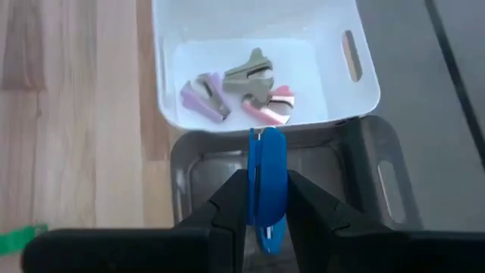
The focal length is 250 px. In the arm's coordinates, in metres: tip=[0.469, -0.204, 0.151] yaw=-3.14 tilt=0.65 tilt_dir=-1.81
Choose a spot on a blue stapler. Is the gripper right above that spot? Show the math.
Blue stapler: at (267, 182)
Spot straight below the gripper: (267, 179)
Error right in the image ≈ -0.004 m
Error up in the image ≈ -0.003 m
Image right, in the arm's axes = (cos(yaw), sin(yaw)) = (cos(-3.14), sin(-3.14)) = (-1.000, -0.002)
Image up, in the arm's axes = (-sin(yaw), cos(yaw)) = (0.002, -1.000)
Move = error right × image right + error up × image up = -0.004 × (-1.000, -0.002) + (-0.003) × (0.002, -1.000) = (0.004, 0.003) m
Target = tip + move = (0.469, -0.204) + (0.004, 0.003) = (0.473, -0.201) m
Length of the move = √(0.004² + 0.003²) = 0.005 m
Lined up (within 0.02 m)? 0.005 < 0.02, so yes
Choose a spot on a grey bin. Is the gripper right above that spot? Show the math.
Grey bin: at (364, 164)
Spot straight below the gripper: (267, 179)
Error right in the image ≈ 0.146 m
Error up in the image ≈ 0.033 m
Image right, in the arm's axes = (cos(yaw), sin(yaw)) = (cos(-3.14), sin(-3.14)) = (-1.000, -0.002)
Image up, in the arm's axes = (-sin(yaw), cos(yaw)) = (0.002, -1.000)
Move = error right × image right + error up × image up = 0.146 × (-1.000, -0.002) + 0.033 × (0.002, -1.000) = (-0.146, -0.033) m
Target = tip + move = (0.469, -0.204) + (-0.146, -0.033) = (0.323, -0.237) m
Length of the move = √((-0.146)² + (-0.033)²) = 0.150 m
Lined up (within 0.02 m)? 0.150 ≥ 0.02, so no
